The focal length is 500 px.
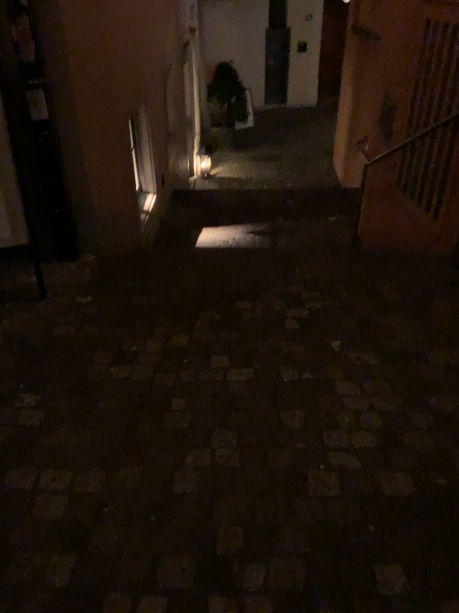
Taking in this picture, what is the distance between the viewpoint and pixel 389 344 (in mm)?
2258

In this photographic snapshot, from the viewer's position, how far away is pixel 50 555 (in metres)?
1.35

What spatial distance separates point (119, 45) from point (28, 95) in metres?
1.54

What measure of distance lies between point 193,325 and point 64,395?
0.72 metres

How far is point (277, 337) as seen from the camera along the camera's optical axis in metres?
2.34

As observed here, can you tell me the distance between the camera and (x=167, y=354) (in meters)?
2.23

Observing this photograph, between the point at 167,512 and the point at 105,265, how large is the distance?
1.96m

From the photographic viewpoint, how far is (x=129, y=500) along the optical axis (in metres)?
1.51

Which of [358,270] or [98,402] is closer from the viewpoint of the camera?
[98,402]

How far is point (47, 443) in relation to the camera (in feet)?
5.64

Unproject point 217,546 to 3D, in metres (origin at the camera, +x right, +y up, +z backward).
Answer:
(-0.03, -0.66, -1.36)

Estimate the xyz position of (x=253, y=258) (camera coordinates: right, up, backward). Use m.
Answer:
(0.16, 0.26, -3.18)

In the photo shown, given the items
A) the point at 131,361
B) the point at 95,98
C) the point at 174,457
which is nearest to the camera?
the point at 174,457

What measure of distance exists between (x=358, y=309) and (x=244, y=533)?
1.47 m

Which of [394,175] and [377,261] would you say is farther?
[394,175]

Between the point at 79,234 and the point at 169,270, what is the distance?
603mm

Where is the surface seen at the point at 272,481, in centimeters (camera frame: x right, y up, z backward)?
(14, -56, -157)

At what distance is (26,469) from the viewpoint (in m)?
1.61

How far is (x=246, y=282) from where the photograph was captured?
288 cm

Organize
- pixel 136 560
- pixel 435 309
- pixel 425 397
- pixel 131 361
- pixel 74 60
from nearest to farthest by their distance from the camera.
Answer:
1. pixel 136 560
2. pixel 425 397
3. pixel 131 361
4. pixel 435 309
5. pixel 74 60

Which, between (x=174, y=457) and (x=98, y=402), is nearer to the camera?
(x=174, y=457)

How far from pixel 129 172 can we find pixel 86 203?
871 mm

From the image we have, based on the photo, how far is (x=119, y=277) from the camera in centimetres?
298
